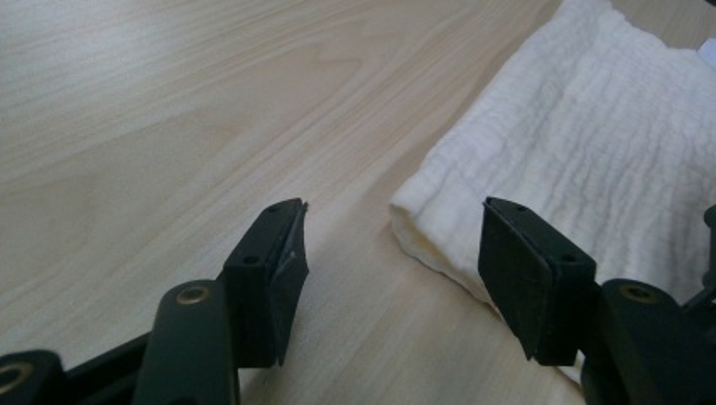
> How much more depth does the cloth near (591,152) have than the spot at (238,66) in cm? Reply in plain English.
The front-to-back separation from the spot at (238,66) back to the cloth near (591,152) is 2.9 cm.
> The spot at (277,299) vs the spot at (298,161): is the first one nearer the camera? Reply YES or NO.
YES
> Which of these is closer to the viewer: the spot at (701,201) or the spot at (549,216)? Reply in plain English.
Depth-wise, of the spot at (701,201) and the spot at (549,216), the nearer is the spot at (549,216).
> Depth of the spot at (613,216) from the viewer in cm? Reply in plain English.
The estimated depth of the spot at (613,216) from the camera is 18.1 cm.
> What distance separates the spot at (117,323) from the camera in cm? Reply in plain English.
From the viewpoint of this photo, the spot at (117,323) is 10.8 cm away.
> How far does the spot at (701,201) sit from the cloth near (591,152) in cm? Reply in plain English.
The cloth near (591,152) and the spot at (701,201) are 6.7 cm apart.
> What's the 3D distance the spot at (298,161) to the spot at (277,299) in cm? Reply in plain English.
distance from the spot at (298,161) to the spot at (277,299) is roughly 8.7 cm
